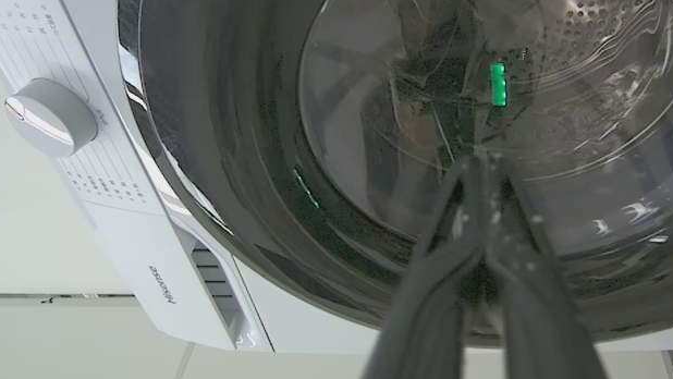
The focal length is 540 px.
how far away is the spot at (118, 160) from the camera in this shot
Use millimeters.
450 mm
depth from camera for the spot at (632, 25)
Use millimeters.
311 mm
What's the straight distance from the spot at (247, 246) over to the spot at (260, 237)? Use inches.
0.5 in
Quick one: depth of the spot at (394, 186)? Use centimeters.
42.0 cm
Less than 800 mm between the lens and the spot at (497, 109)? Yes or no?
yes
